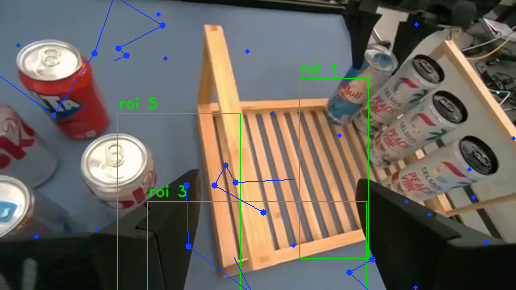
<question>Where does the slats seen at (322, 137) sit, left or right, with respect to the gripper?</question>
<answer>right</answer>
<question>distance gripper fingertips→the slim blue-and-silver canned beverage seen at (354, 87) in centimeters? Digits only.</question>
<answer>31.2</answer>
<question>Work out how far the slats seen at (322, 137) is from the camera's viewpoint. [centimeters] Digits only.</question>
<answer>47.0</answer>
